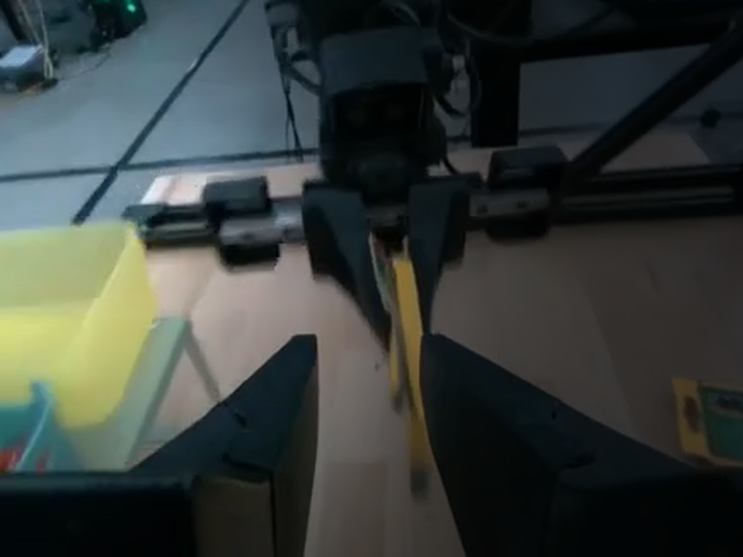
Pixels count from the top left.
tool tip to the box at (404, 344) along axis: 3 inches
